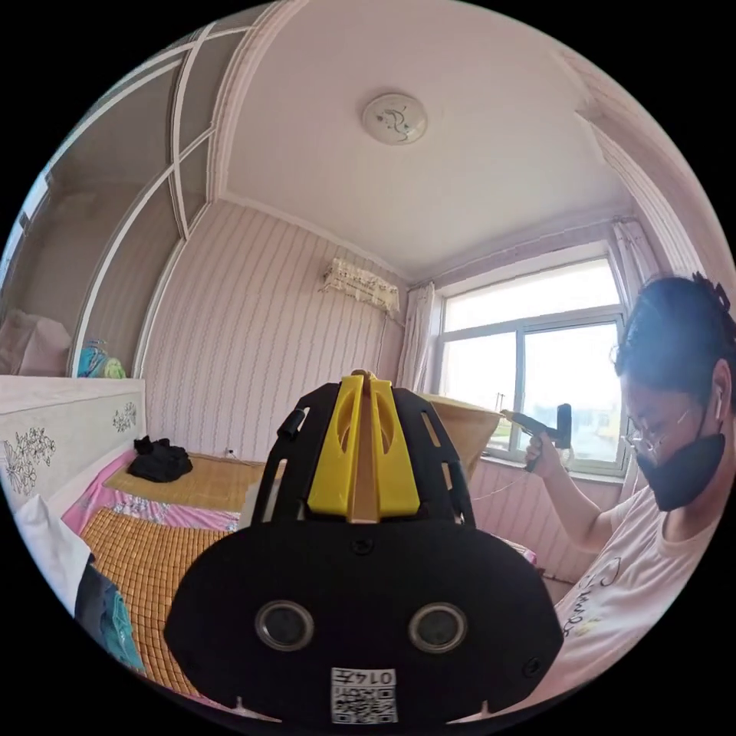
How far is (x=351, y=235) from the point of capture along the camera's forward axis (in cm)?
225.5

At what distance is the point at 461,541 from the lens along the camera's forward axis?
0.045 m

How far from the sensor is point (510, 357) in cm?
209.7

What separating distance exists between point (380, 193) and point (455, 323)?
1.915 meters

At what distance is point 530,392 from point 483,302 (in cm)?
131.2

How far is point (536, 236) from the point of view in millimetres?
1567

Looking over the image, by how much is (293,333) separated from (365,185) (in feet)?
5.303

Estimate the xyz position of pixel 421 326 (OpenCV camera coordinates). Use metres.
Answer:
(0.678, -0.638, 2.749)

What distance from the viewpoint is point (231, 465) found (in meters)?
1.511

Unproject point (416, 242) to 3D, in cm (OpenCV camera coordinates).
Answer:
(56.3, -159.0, 226.8)

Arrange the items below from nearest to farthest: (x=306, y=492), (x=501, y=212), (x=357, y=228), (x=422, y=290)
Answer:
(x=306, y=492) < (x=501, y=212) < (x=357, y=228) < (x=422, y=290)

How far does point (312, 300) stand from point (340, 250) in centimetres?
78.9

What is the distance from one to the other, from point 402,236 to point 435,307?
3.587 feet

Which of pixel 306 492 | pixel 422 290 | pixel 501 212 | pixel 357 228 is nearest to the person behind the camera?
pixel 306 492

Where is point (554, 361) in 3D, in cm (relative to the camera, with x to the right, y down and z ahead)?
(181.6, -13.8, 165.3)

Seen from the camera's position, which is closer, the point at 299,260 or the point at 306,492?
the point at 306,492

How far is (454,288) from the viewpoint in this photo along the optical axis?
2.662 meters

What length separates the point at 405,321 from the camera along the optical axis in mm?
2960

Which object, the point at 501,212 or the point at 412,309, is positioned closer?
the point at 501,212

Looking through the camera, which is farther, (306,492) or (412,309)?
(412,309)

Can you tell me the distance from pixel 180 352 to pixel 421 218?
8.745 feet

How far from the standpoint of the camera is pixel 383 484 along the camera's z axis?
0.066m

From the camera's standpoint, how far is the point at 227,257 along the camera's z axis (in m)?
1.643
